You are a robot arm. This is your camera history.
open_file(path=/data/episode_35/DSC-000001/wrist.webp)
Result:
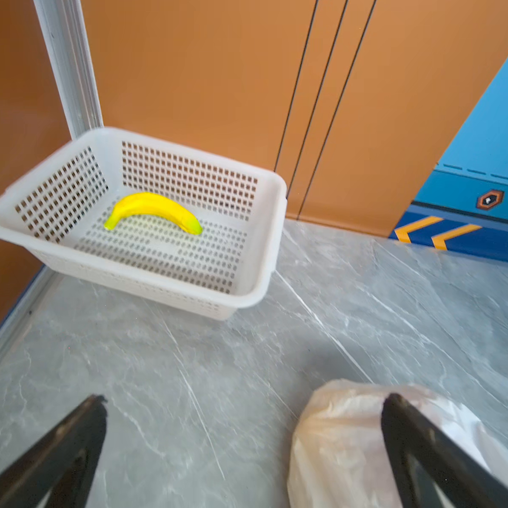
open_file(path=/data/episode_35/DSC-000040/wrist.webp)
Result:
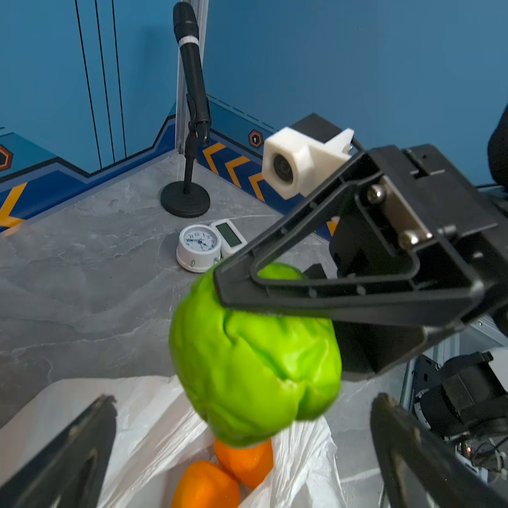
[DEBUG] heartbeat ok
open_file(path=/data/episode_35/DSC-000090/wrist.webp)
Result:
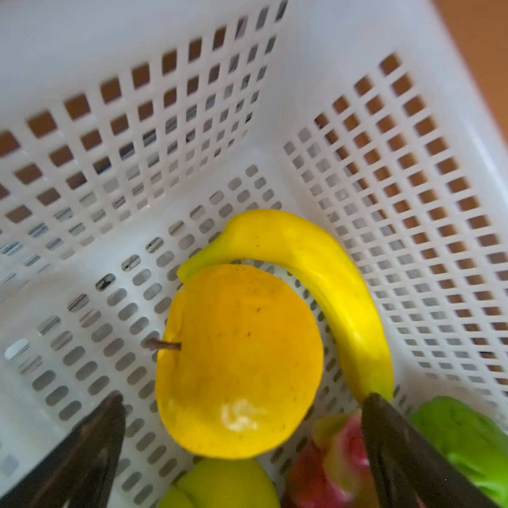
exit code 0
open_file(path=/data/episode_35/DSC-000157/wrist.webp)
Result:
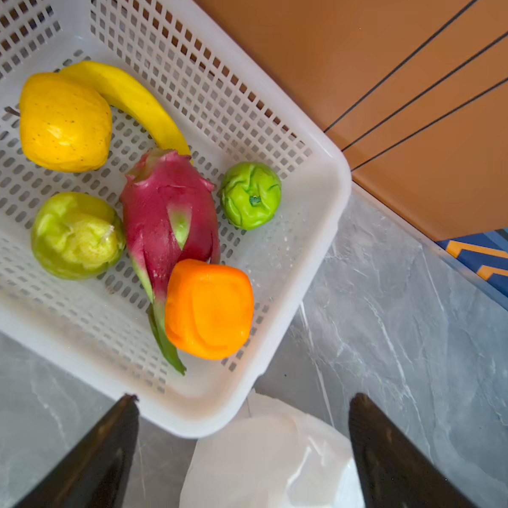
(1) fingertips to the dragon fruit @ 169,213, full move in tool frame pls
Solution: 5.7 cm left, then 0.9 cm up, then 15.2 cm forward.
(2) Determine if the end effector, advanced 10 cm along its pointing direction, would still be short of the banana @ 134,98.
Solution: Yes.
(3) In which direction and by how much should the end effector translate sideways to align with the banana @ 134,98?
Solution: 10.5 cm left.
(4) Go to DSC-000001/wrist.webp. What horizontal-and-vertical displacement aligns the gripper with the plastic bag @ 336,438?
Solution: 8.4 cm right, then 17.0 cm down.
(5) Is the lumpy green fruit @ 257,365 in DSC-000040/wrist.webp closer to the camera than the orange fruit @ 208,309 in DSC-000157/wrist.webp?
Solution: Yes.
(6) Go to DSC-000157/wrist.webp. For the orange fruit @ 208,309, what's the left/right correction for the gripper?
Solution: 2.4 cm left.
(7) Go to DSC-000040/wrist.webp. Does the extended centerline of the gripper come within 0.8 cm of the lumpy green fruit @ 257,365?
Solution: No.
